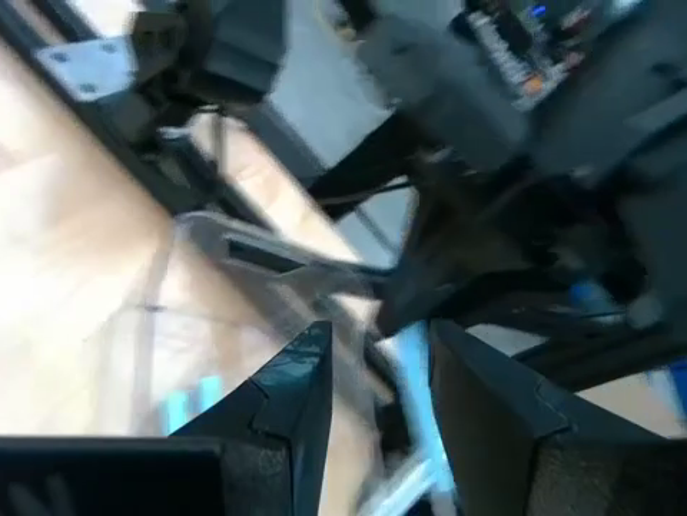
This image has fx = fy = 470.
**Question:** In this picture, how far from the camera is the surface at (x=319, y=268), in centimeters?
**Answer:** 35.6 cm

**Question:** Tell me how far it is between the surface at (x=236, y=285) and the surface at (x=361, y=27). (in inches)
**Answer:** 12.0 in

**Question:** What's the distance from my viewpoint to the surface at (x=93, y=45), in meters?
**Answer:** 0.389 m

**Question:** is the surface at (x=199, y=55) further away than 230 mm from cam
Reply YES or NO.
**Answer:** YES

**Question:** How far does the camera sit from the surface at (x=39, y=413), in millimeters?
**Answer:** 262 mm

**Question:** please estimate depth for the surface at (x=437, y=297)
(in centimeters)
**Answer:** 19.1 cm

